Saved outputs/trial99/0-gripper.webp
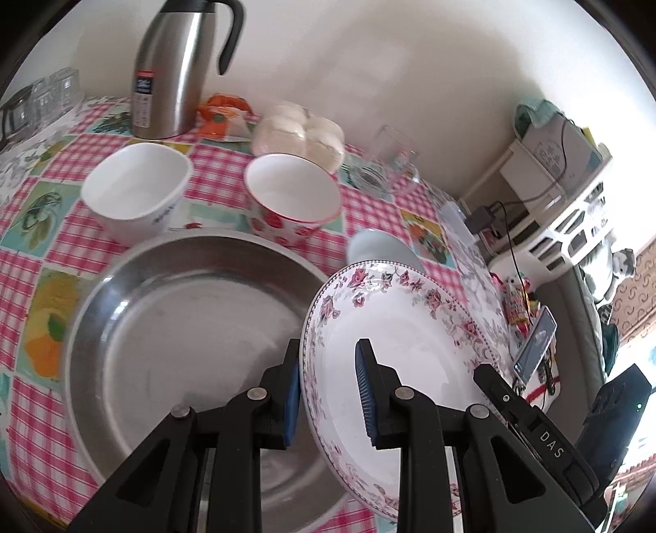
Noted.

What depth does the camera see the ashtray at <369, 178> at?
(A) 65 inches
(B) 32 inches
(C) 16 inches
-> (C)
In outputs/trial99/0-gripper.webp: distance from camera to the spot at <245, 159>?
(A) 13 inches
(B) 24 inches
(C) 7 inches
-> (A)
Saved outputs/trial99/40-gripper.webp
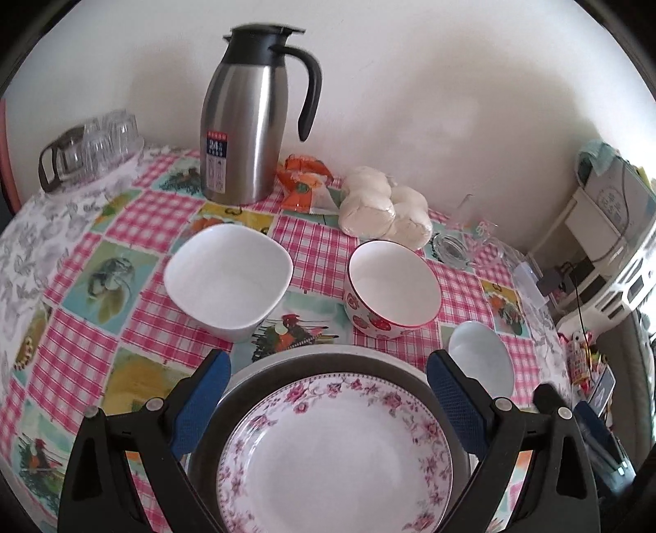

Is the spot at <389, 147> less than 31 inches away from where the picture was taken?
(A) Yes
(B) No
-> (A)
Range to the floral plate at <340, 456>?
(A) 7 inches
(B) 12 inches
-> (A)
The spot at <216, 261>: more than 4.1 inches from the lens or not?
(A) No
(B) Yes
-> (B)
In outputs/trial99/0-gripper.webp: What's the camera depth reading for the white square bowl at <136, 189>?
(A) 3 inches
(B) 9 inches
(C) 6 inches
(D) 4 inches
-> (B)
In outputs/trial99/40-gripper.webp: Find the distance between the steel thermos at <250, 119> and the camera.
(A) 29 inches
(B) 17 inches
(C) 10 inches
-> (C)
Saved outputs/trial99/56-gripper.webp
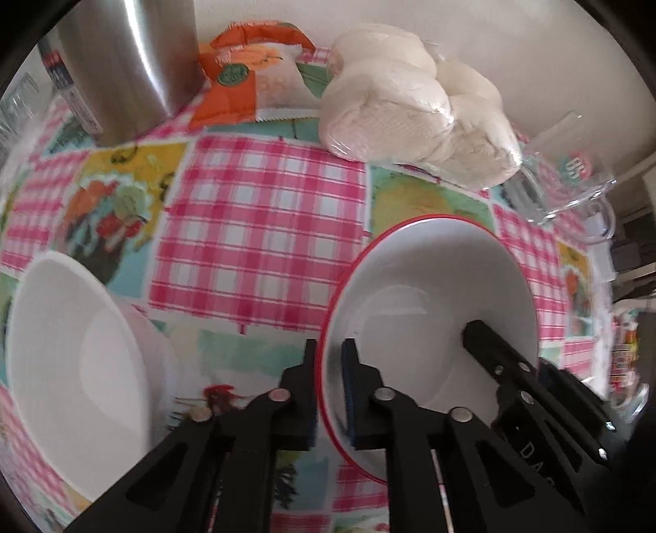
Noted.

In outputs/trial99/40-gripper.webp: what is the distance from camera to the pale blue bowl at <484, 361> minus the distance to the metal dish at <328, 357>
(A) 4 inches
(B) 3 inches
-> (B)
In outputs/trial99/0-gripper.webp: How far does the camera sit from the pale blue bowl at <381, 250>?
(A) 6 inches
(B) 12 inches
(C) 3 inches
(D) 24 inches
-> (B)
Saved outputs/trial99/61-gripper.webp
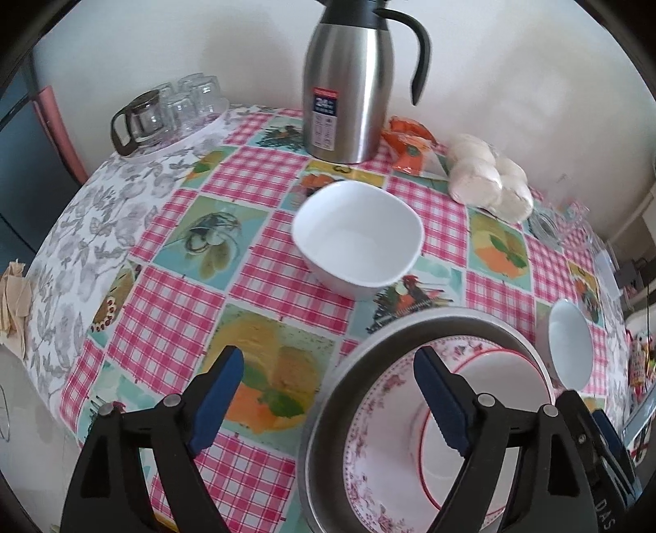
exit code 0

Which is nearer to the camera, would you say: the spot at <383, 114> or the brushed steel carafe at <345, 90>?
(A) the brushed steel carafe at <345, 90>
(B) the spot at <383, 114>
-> (A)
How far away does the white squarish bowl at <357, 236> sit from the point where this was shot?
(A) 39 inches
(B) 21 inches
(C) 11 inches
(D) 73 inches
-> (C)
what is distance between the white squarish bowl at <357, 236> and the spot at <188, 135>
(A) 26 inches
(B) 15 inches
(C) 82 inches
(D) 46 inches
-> (B)
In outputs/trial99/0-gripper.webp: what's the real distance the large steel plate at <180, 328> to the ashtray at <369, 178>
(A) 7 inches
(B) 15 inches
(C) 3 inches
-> (B)
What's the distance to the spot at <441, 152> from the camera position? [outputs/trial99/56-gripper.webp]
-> 5 inches
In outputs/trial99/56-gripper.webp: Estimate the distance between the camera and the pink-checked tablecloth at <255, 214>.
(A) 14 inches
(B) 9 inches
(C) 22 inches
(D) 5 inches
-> (D)
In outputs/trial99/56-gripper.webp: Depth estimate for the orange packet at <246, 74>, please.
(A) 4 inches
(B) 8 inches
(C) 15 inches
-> (A)
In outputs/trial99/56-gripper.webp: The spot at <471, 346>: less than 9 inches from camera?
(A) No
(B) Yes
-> (B)
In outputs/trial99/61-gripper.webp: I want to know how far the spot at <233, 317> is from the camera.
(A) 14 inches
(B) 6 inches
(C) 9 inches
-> (C)
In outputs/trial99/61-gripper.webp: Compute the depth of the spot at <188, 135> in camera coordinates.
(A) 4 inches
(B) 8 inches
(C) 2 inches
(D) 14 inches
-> (D)
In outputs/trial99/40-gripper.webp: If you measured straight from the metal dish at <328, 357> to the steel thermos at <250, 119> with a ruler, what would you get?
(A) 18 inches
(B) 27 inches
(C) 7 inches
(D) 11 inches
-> (D)
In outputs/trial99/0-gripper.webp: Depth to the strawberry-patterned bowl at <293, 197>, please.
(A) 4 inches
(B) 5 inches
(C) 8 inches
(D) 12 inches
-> (D)
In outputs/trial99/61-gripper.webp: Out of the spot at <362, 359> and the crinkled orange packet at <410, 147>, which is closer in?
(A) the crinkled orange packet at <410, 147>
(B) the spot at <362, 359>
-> (B)
